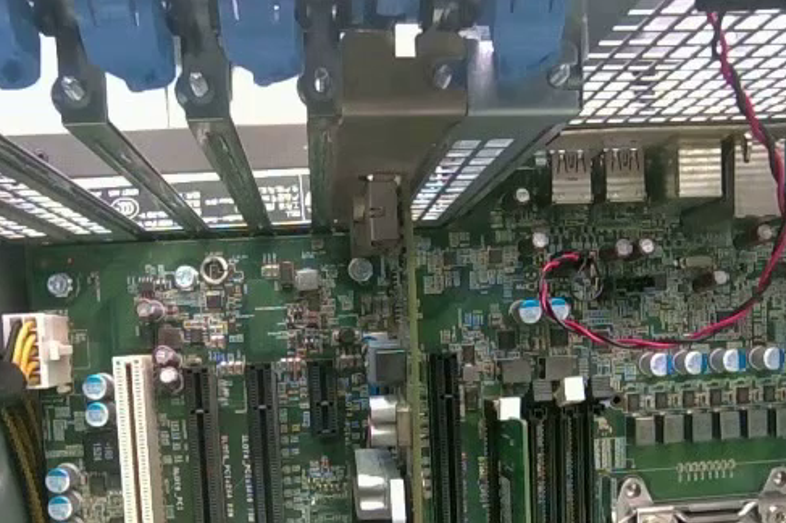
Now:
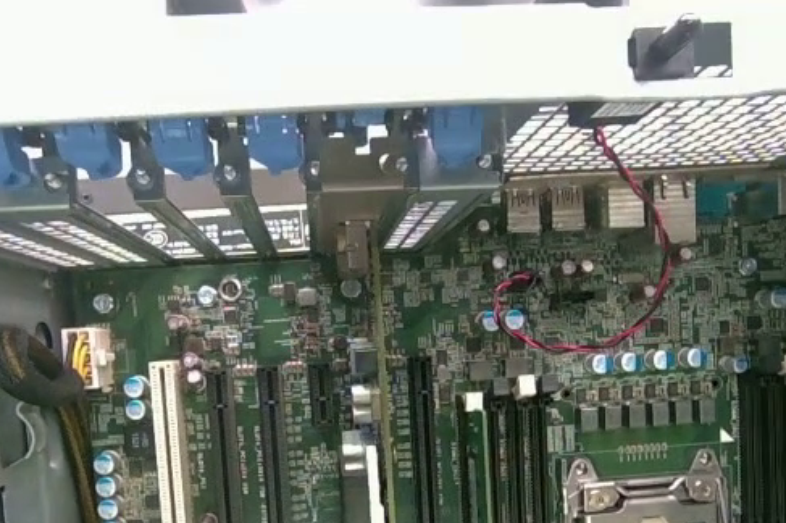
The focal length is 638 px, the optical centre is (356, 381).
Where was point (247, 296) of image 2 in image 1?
[235, 278]
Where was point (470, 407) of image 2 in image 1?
[504, 415]
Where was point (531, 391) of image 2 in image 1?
[579, 396]
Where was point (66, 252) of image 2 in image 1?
[4, 216]
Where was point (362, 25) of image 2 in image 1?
out of view
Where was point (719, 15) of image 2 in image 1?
out of view
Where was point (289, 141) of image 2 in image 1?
[283, 31]
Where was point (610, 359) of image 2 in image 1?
[671, 358]
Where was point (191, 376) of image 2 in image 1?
[165, 375]
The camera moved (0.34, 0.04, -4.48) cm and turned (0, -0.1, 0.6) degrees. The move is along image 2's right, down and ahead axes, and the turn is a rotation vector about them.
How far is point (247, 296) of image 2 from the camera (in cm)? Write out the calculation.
Match in image 1: (235, 278)
Lens distortion: small
Without the rotation = (235, 278) rotated by (0, 0.1, -0.6) degrees = (235, 279)
Shift in y = 279 - 296 = -17 px
Pixels from centre = 279 - 381 = -102 px
Depth = (focal length * move down - pixels from centre * move ahead) / shift = (638 * 0.04 - (-102) * (-4.48)) / (-17) = (25.52 - 456.96) / (-17) = -431.44 / (-17) = 25.4 cm
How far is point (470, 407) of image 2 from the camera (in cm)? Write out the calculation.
Match in image 1: (504, 415)
Lens distortion: small
Without the rotation = (504, 415) rotated by (0, 0.1, -0.6) degrees = (506, 413)
Shift in x = 506 - 470 = 36 px
Pixels from centre = 506 - 356 = 150 px
Depth = (focal length * move right - pixels from centre * move ahead) / shift = (638 * 0.34 - 150 * (-4.48)) / 36 = (216.92 - (-672)) / 36 = 888.92 / 36 = 24.7 cm
